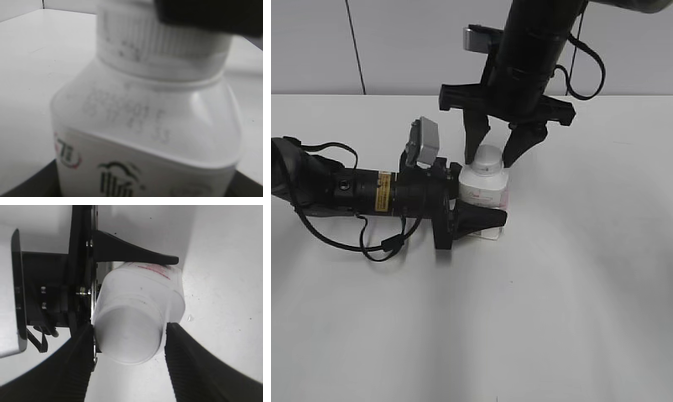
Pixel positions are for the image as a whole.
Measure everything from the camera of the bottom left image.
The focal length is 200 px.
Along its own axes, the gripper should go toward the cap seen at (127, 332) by 0.1 in to the left and 0.5 in up.
